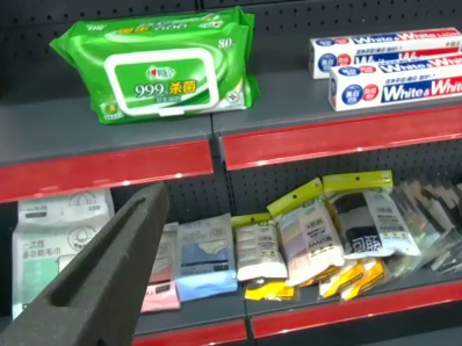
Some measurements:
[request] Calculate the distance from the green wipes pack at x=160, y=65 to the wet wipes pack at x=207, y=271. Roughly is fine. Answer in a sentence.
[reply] The actual distance between the green wipes pack at x=160, y=65 and the wet wipes pack at x=207, y=271 is close to 17 inches.
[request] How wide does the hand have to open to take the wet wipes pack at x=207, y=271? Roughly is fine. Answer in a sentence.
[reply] A grasp on the wet wipes pack at x=207, y=271 requires a jaw opening of about 4 inches.
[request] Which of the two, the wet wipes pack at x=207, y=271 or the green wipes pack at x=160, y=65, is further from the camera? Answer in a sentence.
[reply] Between the wet wipes pack at x=207, y=271 and the green wipes pack at x=160, y=65, the object deeper in the scene is the wet wipes pack.
